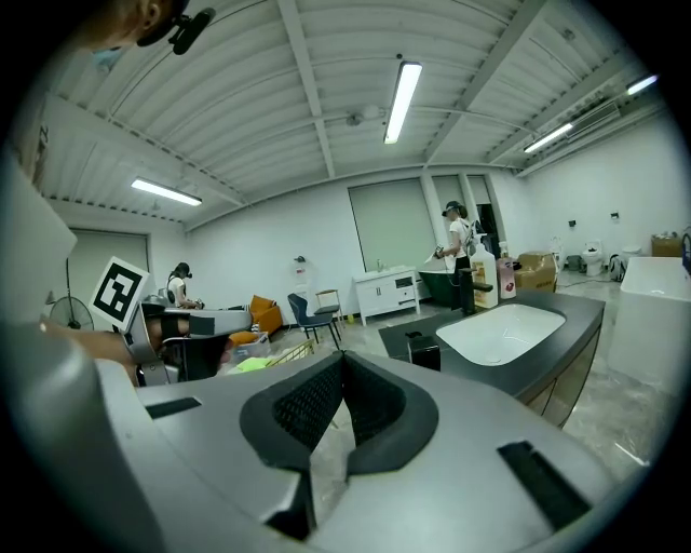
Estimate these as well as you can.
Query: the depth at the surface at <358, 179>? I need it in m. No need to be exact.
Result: 2.99 meters
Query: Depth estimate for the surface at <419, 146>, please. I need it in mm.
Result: 2370 millimeters
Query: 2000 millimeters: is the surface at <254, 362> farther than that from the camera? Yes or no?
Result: No
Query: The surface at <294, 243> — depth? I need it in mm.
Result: 3069 millimeters
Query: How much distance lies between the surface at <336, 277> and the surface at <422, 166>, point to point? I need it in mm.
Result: 2915 millimeters
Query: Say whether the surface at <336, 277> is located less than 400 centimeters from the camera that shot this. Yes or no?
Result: Yes
